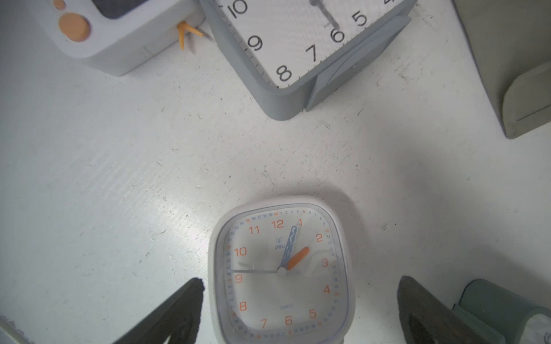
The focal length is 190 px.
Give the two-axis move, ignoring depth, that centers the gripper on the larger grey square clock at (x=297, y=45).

To line the gripper up with the larger grey square clock at (x=297, y=45), it should move 0.9 centimetres to the right and 10.2 centimetres up.

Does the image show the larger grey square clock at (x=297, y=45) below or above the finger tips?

In the image, the larger grey square clock at (x=297, y=45) is above the finger tips.

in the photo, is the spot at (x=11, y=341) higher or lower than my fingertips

In the photo, the spot at (x=11, y=341) appears lower than the fingertips.

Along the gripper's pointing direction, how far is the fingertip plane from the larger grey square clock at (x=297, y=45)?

For the fingertips to be even with the larger grey square clock at (x=297, y=45), the arm must advance 8.0 centimetres.

